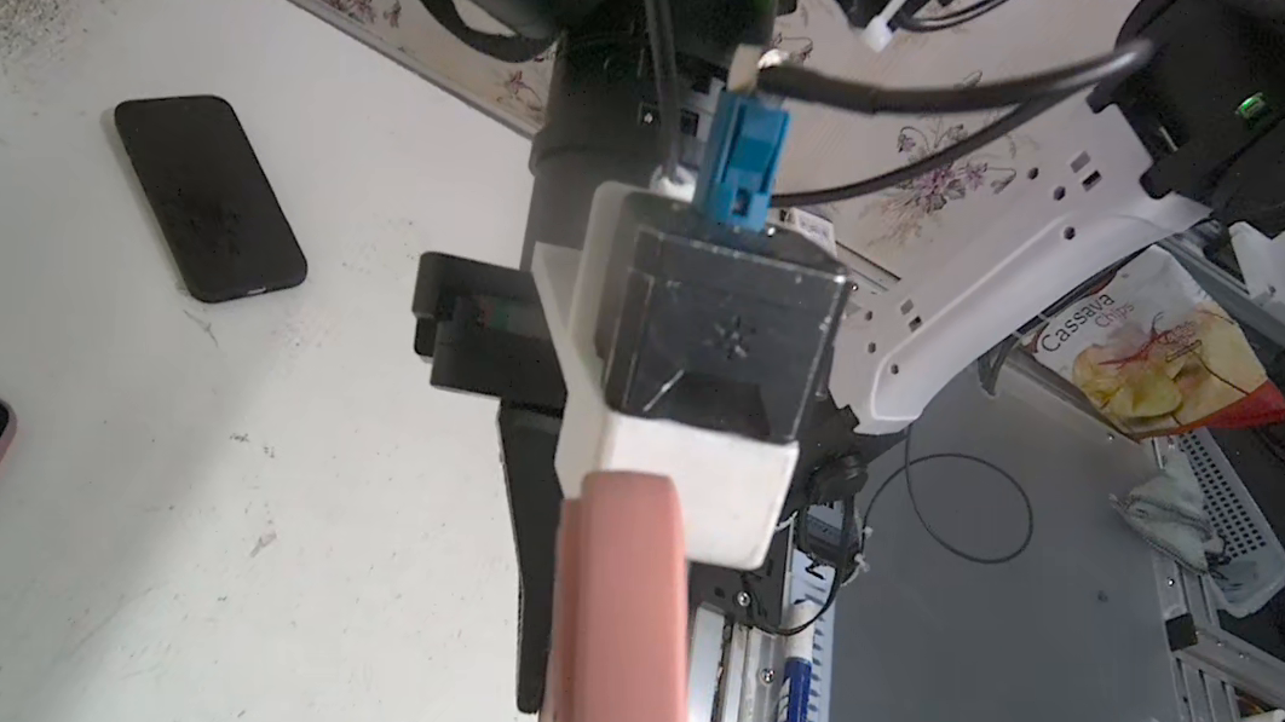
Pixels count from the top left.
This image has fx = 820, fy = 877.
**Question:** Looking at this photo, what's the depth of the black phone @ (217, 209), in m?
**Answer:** ~0.534 m

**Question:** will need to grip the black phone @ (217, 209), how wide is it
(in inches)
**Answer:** ~2.9 in

